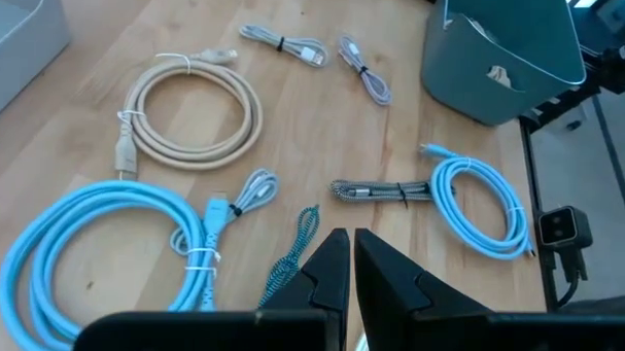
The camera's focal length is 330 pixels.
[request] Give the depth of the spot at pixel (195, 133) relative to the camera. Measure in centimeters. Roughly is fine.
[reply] The depth is 35 cm.
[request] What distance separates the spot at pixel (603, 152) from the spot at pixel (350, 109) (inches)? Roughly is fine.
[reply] Estimated: 102 in.
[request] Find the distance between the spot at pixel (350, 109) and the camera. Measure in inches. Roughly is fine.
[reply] Close to 17 in.
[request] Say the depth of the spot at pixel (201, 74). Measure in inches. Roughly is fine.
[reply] I'd say 15 in.
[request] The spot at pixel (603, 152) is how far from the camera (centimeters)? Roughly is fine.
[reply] Approximately 219 cm.
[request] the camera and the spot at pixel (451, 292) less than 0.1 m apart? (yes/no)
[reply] Yes.
